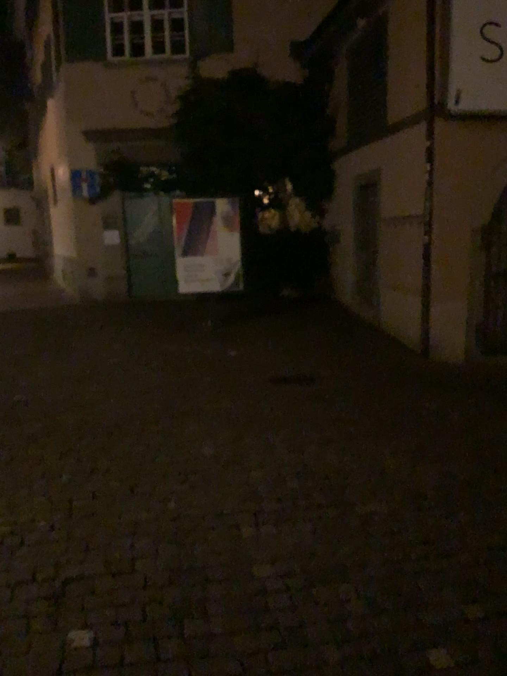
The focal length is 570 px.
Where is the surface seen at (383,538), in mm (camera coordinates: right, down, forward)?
(657, 1047, 2875)

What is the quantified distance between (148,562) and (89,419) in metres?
2.10

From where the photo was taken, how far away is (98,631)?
2148mm

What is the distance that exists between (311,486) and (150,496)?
957 millimetres

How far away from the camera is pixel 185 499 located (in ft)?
10.6

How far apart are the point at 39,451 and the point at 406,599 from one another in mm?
2567

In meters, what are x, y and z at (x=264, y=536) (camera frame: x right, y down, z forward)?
(0.06, 1.03, 2.87)

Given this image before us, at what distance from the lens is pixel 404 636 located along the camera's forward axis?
2.19 metres

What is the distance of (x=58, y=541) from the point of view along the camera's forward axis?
2.74 metres

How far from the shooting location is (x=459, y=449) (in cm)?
407

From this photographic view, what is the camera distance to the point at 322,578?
254 cm

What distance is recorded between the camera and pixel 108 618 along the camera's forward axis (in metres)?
2.22

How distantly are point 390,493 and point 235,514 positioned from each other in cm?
96

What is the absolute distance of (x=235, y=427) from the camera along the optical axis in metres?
4.42

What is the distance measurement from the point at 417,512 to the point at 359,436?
1.19 m

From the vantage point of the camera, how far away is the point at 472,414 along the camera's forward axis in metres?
4.82

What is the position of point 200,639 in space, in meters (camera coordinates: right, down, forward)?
(-0.19, 1.15, 2.14)
